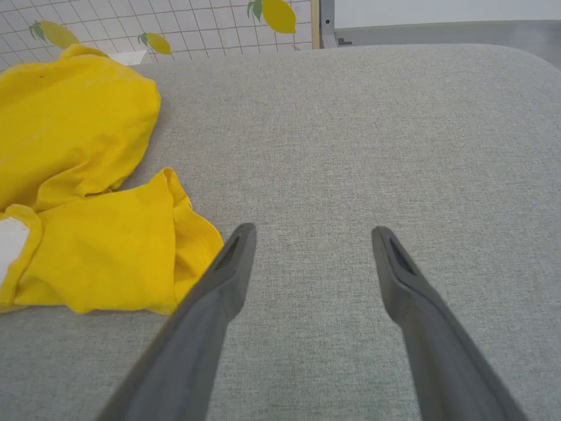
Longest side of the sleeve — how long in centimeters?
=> ~11.7 cm
